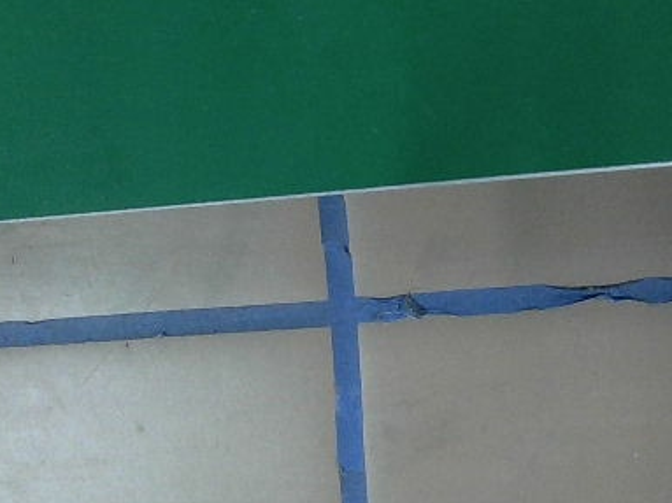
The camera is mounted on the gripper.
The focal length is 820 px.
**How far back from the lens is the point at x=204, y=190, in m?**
Around 0.231 metres.

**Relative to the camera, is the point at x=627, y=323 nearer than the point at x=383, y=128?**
No.

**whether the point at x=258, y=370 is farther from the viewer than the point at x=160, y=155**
Yes.

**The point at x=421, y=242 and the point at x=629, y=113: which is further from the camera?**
The point at x=421, y=242.

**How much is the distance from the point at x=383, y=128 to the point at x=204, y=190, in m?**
Around 0.053 metres.

